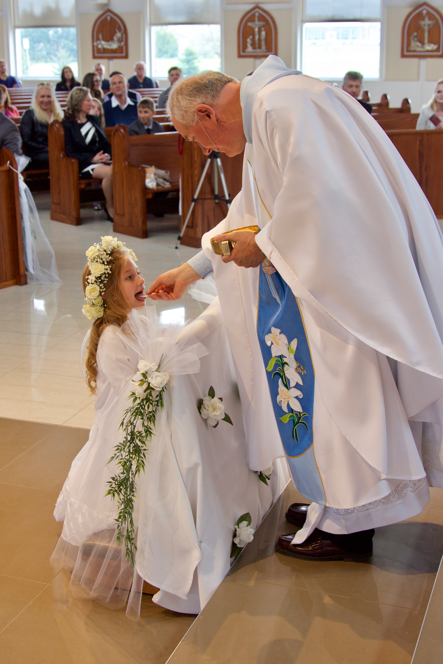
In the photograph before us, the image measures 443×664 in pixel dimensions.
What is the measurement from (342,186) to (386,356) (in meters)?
0.48

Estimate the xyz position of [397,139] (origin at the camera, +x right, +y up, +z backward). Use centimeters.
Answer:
(193, 212, -717)

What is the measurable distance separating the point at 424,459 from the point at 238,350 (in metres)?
0.65

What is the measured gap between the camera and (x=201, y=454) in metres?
1.93

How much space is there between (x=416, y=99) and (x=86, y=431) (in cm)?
1425

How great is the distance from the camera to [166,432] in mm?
1864

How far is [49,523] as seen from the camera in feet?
7.79

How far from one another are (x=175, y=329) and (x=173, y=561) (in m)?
0.67

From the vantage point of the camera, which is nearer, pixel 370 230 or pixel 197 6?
pixel 370 230

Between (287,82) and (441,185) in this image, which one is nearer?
(287,82)

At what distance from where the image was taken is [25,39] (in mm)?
16500

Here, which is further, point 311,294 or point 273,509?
point 273,509

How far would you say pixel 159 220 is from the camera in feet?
26.5

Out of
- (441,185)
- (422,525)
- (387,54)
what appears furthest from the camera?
(387,54)

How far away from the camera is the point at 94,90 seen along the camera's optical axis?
9.36m

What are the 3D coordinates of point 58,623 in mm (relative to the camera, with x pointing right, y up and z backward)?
(-475, -850, -1897)

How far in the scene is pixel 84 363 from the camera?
236 cm

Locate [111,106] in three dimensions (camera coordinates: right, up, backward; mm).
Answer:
(-1583, 3239, -9375)

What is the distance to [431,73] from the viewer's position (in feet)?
48.4

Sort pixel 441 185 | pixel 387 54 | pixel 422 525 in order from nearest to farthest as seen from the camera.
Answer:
pixel 422 525 < pixel 441 185 < pixel 387 54

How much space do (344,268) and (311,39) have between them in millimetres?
15403

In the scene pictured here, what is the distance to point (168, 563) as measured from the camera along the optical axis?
6.17 feet

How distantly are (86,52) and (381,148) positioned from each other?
15782 millimetres
